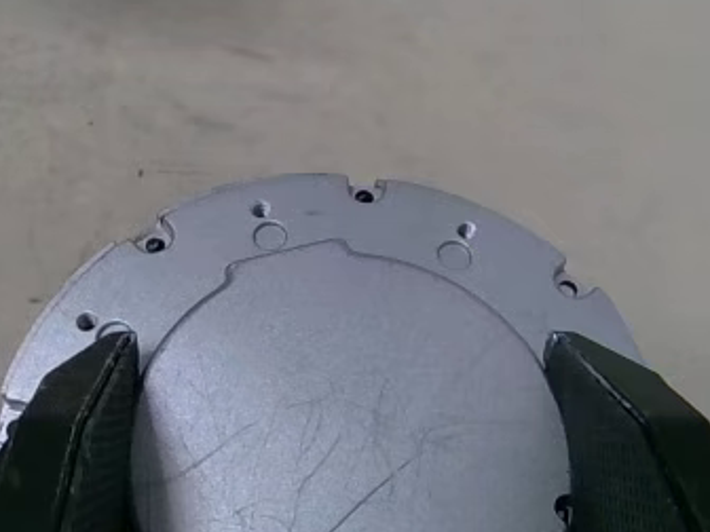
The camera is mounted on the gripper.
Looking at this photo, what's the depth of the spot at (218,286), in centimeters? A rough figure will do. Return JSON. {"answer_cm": 11}
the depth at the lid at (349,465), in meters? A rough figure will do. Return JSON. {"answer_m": 0.10}
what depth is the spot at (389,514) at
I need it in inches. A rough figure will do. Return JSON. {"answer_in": 4}
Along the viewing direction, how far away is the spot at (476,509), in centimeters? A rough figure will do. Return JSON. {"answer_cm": 10}
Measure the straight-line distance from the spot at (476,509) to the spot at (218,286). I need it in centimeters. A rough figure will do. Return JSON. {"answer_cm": 4}
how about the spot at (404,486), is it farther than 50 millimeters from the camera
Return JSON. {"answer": true}
